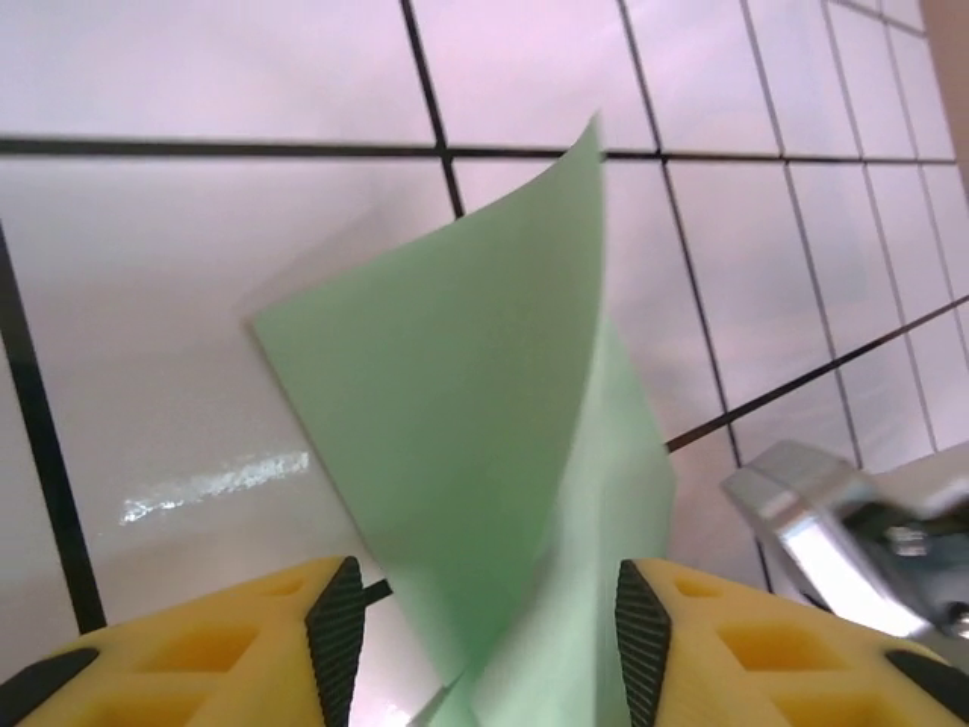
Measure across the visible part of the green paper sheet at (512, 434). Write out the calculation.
True span: about 13.7 cm
Endpoints: (428, 237), (621, 689)
Span in pixels = sqrt((621 - 428)^2 + (689 - 237)^2) = 491 px
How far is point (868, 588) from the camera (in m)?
0.12
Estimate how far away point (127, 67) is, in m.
0.12
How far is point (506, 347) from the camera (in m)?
0.16
